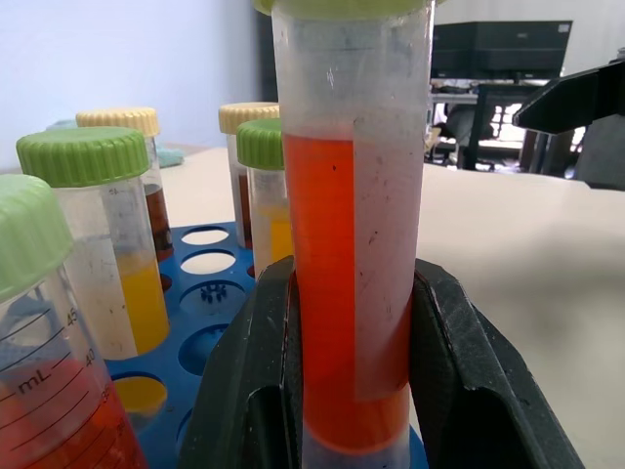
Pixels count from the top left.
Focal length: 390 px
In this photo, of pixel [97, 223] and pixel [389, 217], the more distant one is pixel [97, 223].
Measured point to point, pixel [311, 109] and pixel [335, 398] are 5.8 centimeters apart.
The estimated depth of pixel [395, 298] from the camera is 7.3 centimeters.
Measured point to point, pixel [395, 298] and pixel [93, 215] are 9.2 centimeters apart.
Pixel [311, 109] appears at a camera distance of 6.4 centimeters.
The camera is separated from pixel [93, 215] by 11.3 centimeters.
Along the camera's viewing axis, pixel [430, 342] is 6.7 centimeters out.
